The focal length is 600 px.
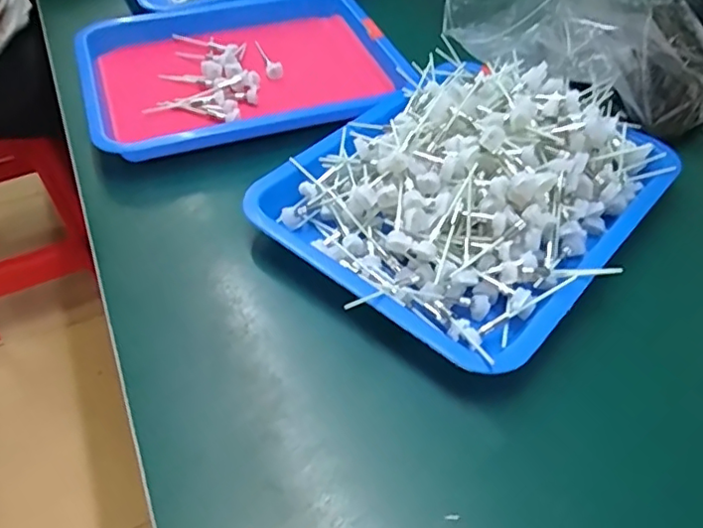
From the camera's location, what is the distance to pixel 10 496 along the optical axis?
1124 mm

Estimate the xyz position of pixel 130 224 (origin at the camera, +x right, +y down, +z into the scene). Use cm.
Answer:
(-20.0, -3.5, 53.9)

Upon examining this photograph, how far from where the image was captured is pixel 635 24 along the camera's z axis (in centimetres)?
58.7

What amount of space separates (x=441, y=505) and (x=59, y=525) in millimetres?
1005

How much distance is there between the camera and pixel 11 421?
1235 millimetres

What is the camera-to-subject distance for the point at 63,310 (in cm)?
143.1

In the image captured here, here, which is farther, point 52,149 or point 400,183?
point 52,149

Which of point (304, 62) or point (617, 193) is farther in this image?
point (304, 62)

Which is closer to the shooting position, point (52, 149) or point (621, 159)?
point (621, 159)

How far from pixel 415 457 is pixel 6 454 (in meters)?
1.114

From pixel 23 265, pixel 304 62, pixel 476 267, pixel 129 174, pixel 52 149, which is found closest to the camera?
pixel 476 267

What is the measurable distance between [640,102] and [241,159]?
0.388m

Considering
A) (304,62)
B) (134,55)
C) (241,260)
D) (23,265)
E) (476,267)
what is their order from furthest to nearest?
(23,265) > (304,62) > (134,55) > (241,260) > (476,267)

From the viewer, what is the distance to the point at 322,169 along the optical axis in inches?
20.96

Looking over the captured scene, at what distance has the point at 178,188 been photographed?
563 millimetres

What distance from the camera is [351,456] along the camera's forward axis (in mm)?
381

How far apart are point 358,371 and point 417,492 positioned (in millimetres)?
95

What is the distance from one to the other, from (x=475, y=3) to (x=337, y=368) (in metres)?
0.452

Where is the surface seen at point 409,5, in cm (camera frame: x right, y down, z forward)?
(10.2, -45.3, 104.7)

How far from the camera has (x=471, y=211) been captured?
1.514ft

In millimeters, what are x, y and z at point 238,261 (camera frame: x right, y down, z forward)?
(-95, -2, 501)

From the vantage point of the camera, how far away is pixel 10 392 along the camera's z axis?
128.5 centimetres

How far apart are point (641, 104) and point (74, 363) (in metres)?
1.233
